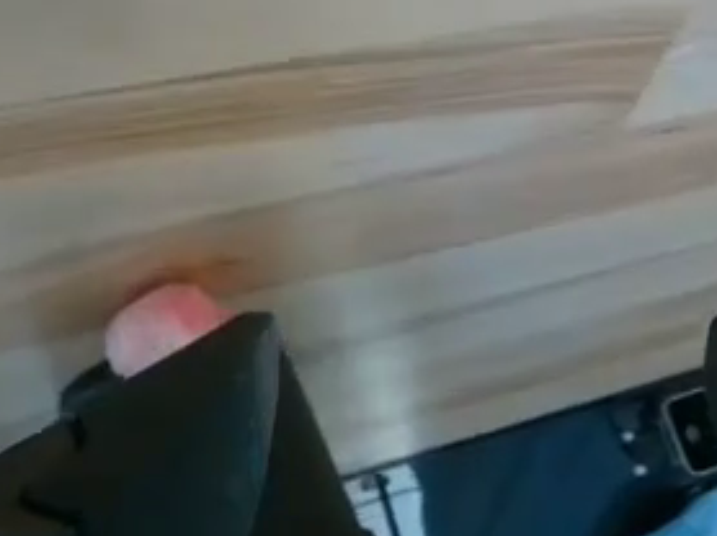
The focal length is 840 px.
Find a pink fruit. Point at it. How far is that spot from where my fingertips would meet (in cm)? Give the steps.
Where the fingertips would meet: pixel (497, 352), depth ~ 11.0 cm
Pink fruit: pixel (158, 325), depth ~ 20.5 cm
Ahead = object depth - fingertip depth = 20.5 - 11.0 = 9.5 cm
Right of the fingertips ~ -7.4 cm
Down from the fingertips ~ 1.0 cm
Total distance = sqrt(ahead**2 + right**2 + down**2) = sqrt(9.5**2 + (-7.4)**2 + 1.0**2) = 12.1 cm
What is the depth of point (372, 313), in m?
0.276
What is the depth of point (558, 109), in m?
0.217
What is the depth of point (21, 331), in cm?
21.0
